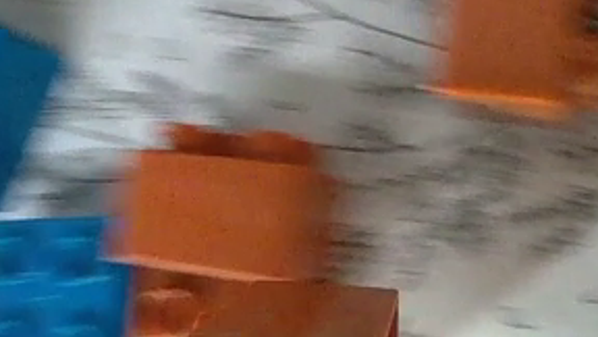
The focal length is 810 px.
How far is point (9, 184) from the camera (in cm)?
17.9
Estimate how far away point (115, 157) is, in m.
0.18
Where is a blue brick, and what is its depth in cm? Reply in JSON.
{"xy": [48, 298], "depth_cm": 15.4}
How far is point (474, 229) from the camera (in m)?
0.15
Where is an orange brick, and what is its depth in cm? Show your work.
Location: (225, 204)
Endpoints: (125, 196), (330, 211)
Span in the image = sqrt((330 - 125)**2 + (211 - 196)**2) = 206 px
Real span ~ 3.6 cm
Distance from the camera = focal length * real span / span in the image = 810 * 3.6 / 206 = 14.2 cm
